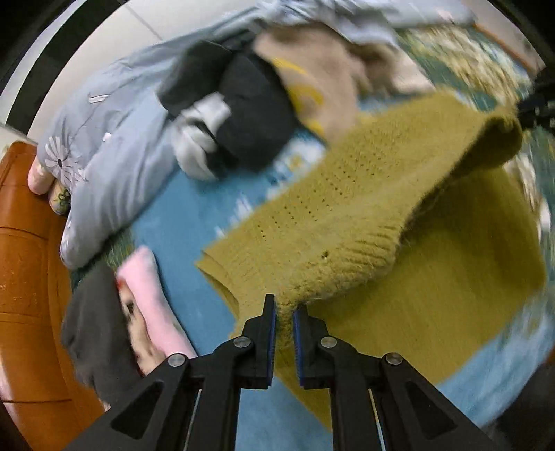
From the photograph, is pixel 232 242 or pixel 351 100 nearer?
pixel 232 242

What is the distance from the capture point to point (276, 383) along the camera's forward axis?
0.838 ft

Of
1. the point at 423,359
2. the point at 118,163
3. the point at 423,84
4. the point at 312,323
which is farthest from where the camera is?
the point at 118,163

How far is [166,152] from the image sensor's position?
37.4cm

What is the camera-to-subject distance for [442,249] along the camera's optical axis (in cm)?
18.3

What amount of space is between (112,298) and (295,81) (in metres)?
0.427

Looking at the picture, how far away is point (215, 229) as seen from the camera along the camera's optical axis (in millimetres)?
351

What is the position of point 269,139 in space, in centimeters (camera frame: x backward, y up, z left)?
(-27.1, 14.1, 1.6)

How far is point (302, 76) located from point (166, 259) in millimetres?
406

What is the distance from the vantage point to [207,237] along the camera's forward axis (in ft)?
1.164

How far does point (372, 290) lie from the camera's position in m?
0.202

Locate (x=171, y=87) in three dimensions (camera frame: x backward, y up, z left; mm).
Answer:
(-267, 274, 195)

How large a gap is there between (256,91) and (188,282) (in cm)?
34.2

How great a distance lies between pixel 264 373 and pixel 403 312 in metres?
0.181

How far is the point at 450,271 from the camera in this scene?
176mm

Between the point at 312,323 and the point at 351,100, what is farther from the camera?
the point at 351,100

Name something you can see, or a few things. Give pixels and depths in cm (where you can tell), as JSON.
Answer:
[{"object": "blue blanket", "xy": [173, 215], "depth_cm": 39.7}, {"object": "olive knit sweater", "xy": [364, 194]}]

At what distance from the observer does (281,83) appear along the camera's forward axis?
0.827ft
